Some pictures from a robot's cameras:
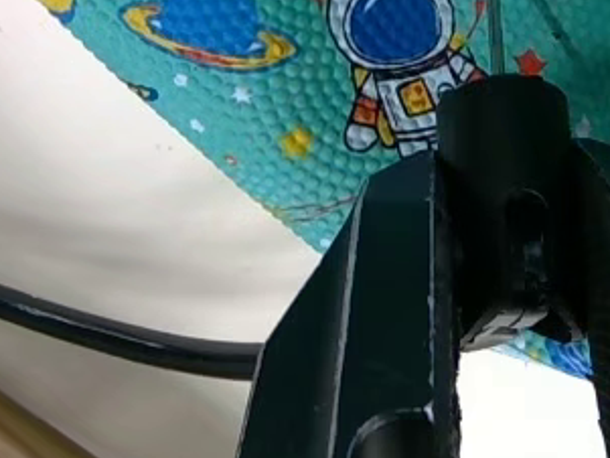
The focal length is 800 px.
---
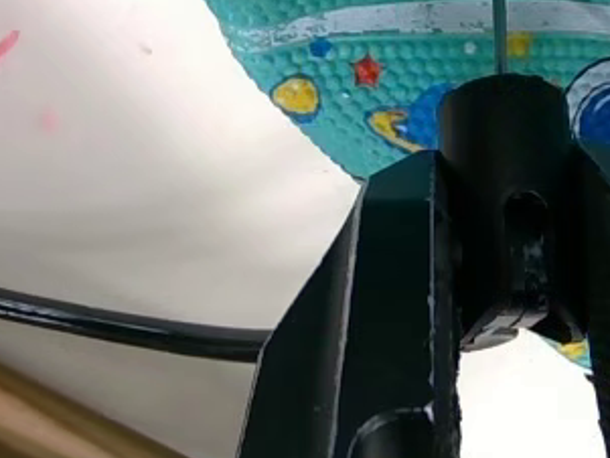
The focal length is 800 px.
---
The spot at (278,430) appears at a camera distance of 0.066 meters.
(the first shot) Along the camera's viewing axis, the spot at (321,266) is 0.079 meters out.
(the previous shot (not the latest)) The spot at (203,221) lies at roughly 0.205 meters from the camera.
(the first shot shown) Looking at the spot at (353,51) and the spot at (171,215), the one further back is the spot at (171,215).
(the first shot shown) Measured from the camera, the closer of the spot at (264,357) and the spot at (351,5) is the spot at (264,357).
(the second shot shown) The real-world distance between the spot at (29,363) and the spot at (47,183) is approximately 0.047 meters.
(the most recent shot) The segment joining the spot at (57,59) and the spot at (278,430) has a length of 0.179 meters.
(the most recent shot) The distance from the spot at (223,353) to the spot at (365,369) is 0.138 meters.
